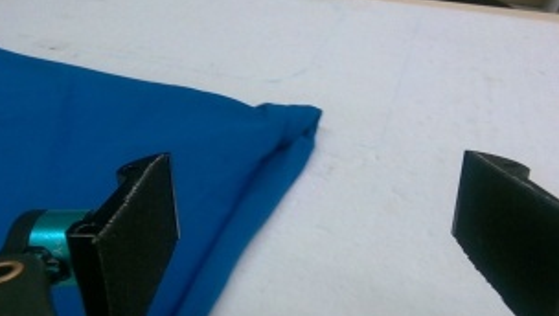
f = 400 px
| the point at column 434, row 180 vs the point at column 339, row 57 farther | The point at column 339, row 57. |
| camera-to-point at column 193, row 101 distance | 27.5 cm. |
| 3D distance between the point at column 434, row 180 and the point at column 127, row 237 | 18.5 cm. |
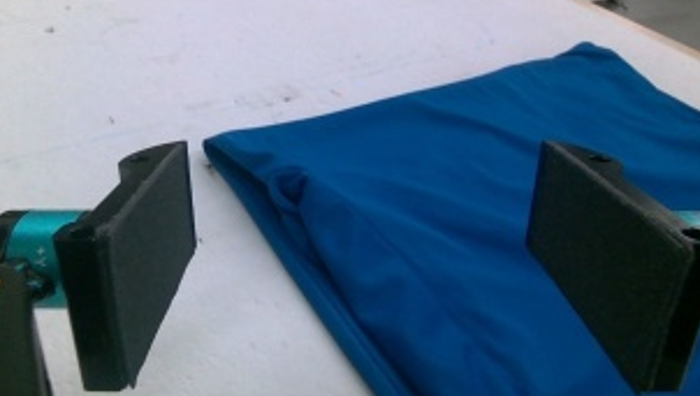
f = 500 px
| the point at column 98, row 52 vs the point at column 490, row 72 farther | The point at column 490, row 72. |
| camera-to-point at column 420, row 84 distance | 33.1 cm. |
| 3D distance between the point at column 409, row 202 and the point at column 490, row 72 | 16.4 cm. |
